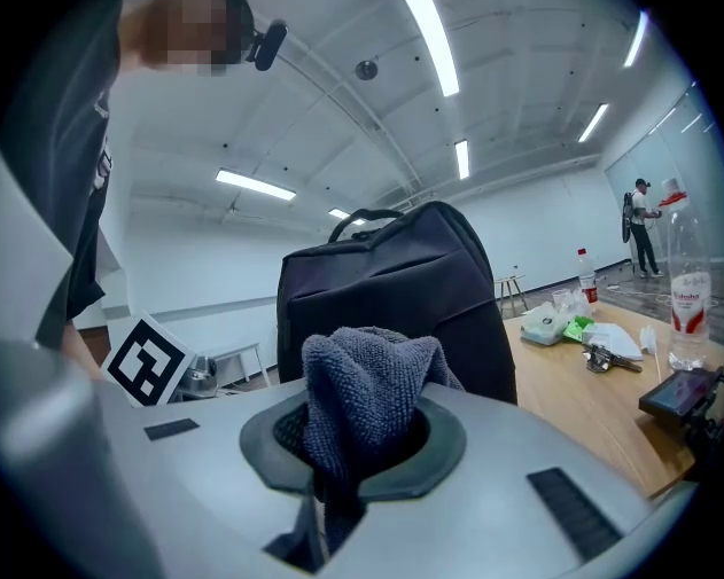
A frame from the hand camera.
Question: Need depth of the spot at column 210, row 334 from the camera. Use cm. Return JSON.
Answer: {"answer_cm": 228.5}

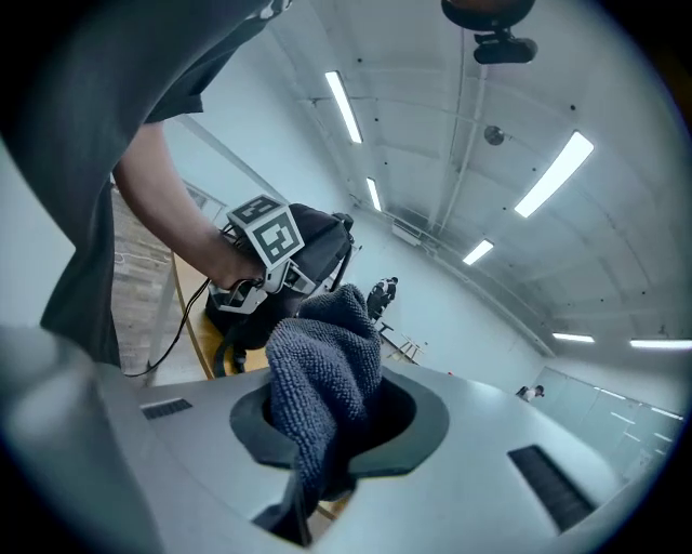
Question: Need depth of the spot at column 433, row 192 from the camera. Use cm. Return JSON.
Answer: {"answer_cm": 303.4}

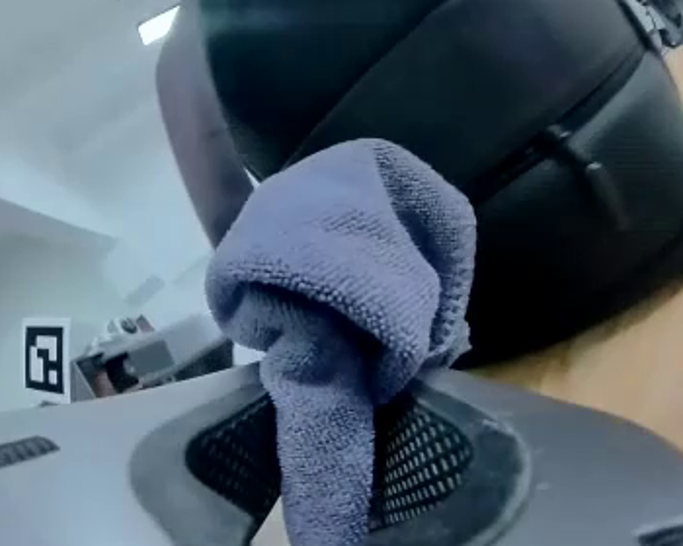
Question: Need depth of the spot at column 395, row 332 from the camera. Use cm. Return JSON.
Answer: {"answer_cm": 7.5}

